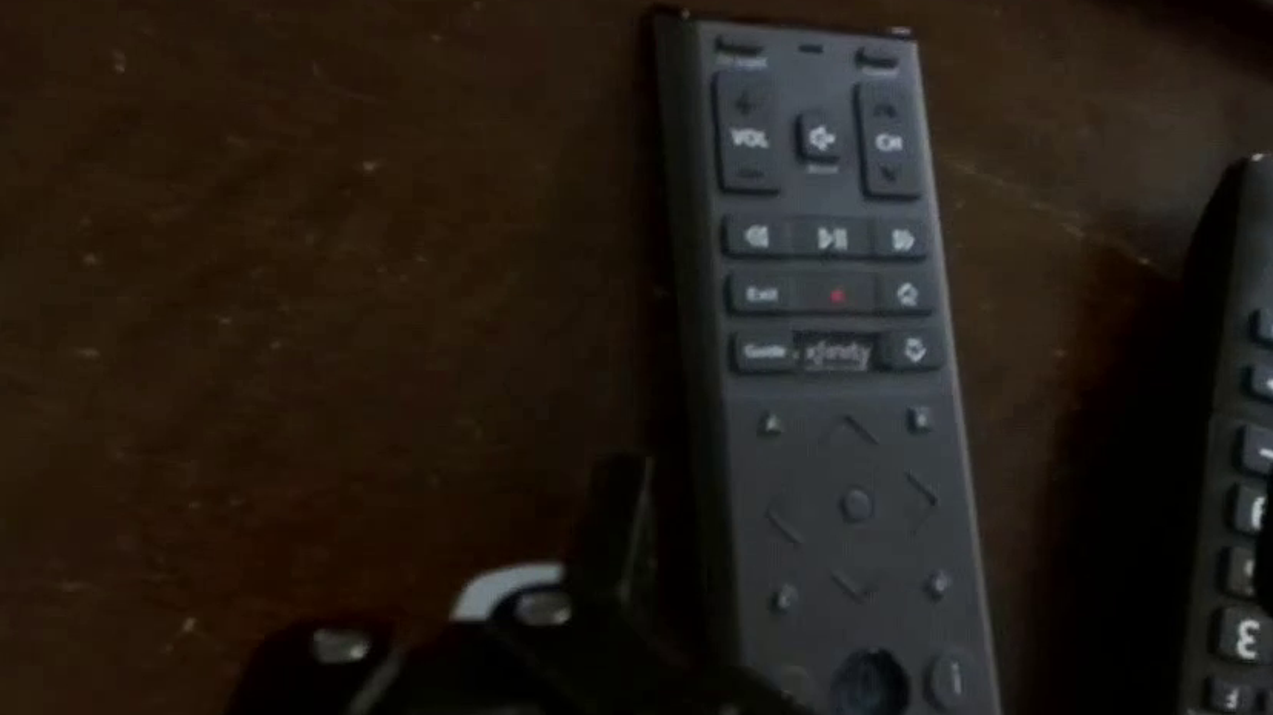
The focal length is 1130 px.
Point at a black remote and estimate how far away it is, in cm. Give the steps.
Pixel: (830, 463)
Opposite edges: (689, 395), (954, 362)
Span in the image = √((954 - 689)² + (395 - 362)²) = 267 px
Physical span ≈ 4.3 cm
Distance = focal length · physical span / span in the image = 1130 · 4.3 / 267 = 18.2 cm
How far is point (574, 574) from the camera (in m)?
0.125
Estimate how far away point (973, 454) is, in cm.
20.5
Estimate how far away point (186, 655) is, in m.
0.158
